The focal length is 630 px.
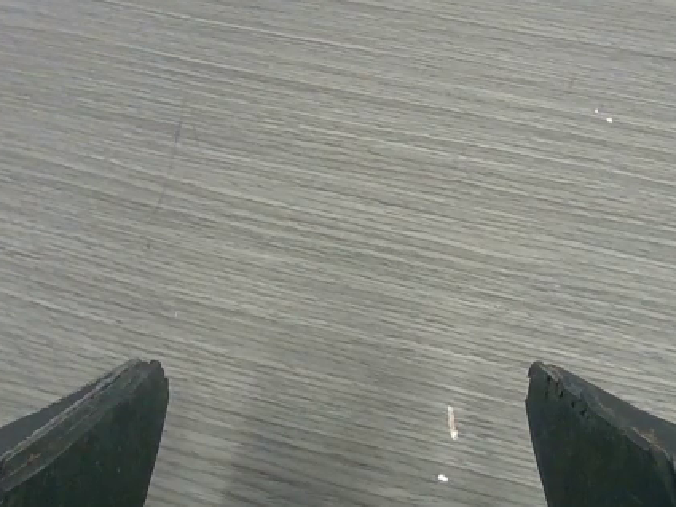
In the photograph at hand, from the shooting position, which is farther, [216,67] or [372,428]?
[216,67]

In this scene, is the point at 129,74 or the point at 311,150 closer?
the point at 311,150

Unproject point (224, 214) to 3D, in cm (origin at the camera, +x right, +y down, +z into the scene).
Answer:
(-4.2, -1.4, 23.5)

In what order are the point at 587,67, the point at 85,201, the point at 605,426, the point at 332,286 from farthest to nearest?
the point at 587,67 > the point at 85,201 > the point at 332,286 > the point at 605,426

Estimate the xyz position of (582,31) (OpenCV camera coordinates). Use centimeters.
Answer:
(10.8, -9.7, 27.8)

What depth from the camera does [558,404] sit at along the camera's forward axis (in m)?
0.127

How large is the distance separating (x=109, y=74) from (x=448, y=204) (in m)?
0.154

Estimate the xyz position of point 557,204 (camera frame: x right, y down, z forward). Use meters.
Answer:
(0.082, -0.018, 0.233)

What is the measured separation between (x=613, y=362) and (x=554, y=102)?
11.3cm

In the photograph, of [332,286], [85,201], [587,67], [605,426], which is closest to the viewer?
[605,426]

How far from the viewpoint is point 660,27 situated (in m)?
0.278

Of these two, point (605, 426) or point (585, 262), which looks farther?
point (585, 262)

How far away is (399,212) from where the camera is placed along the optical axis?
9.18 inches

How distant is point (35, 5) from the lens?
0.970ft

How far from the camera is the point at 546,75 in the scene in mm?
265

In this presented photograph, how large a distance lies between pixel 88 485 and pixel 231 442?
0.090 meters

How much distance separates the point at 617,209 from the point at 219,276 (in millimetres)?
148

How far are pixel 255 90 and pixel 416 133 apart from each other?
0.069m

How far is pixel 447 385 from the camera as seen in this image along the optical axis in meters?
0.199

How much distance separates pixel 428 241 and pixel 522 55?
0.103m

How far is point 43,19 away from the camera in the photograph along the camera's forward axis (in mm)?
291

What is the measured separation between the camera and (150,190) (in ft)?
0.793

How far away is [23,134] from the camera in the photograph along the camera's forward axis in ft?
0.845
